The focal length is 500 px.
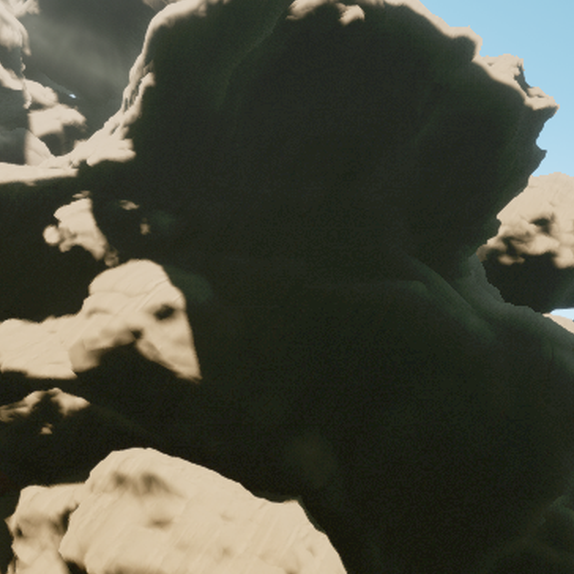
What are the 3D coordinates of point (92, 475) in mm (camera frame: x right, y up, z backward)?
(-9455, -9152, -23708)

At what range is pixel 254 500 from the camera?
2707cm

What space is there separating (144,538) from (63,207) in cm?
2429

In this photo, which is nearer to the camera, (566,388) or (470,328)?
(566,388)

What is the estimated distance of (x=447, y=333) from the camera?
38.8 metres

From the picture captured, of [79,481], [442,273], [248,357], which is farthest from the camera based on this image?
[442,273]

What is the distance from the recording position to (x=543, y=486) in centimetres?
3242

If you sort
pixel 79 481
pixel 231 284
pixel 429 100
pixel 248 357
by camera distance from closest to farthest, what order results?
1. pixel 79 481
2. pixel 248 357
3. pixel 231 284
4. pixel 429 100

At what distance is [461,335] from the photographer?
3862 cm

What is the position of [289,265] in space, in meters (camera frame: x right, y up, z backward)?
(0.14, 1.61, -39.72)

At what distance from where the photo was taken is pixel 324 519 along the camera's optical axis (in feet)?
106

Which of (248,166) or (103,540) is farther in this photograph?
(248,166)

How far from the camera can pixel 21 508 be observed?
26364 mm

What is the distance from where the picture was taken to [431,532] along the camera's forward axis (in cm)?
3367

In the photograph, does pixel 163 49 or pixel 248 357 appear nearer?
pixel 248 357

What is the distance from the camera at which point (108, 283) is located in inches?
1322

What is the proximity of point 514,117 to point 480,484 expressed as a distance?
30216 millimetres

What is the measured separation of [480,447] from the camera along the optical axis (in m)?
32.9

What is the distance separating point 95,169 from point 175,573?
28.9 meters

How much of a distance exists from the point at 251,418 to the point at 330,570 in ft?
36.2

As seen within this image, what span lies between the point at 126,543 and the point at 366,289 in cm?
2493

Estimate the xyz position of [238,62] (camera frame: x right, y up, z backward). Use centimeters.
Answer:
(-360, 1651, -3795)

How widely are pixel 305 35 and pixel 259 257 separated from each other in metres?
16.1
